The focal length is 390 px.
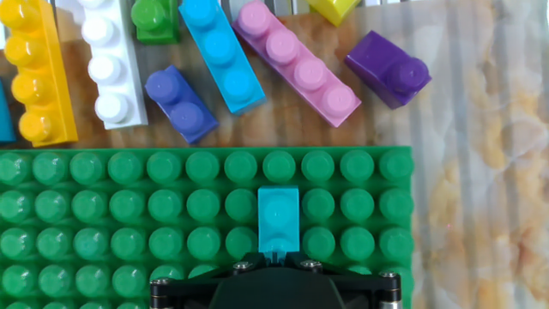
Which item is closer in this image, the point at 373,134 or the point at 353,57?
the point at 353,57

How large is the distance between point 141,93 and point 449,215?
0.30m

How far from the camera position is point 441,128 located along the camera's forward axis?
0.35 m

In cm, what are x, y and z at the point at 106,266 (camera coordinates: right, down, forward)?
(-14.8, 9.2, 33.6)

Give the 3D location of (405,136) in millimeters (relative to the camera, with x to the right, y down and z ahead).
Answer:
(115, -21, 350)

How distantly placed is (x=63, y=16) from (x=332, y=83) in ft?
0.83

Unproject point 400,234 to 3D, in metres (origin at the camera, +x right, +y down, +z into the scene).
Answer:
(0.098, 0.060, 0.310)

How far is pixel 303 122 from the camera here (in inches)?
13.86

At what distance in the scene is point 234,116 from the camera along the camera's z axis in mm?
354

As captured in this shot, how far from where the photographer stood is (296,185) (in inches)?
12.44

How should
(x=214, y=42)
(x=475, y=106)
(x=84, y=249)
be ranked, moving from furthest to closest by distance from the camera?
1. (x=475, y=106)
2. (x=84, y=249)
3. (x=214, y=42)

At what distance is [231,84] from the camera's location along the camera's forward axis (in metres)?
0.30

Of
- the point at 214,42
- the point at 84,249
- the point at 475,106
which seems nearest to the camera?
the point at 214,42

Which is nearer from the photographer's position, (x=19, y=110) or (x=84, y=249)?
(x=84, y=249)

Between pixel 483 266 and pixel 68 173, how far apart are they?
0.37 m

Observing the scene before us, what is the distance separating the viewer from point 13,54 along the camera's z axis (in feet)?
1.05

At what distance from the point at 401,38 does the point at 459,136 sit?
0.334 feet

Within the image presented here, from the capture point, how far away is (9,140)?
0.35 meters

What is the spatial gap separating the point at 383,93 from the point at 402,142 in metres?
0.05

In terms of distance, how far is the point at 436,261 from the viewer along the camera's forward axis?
35.2 centimetres

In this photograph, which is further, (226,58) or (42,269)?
(42,269)

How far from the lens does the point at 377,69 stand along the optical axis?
12.38 inches

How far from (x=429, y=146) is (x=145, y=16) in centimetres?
26.7
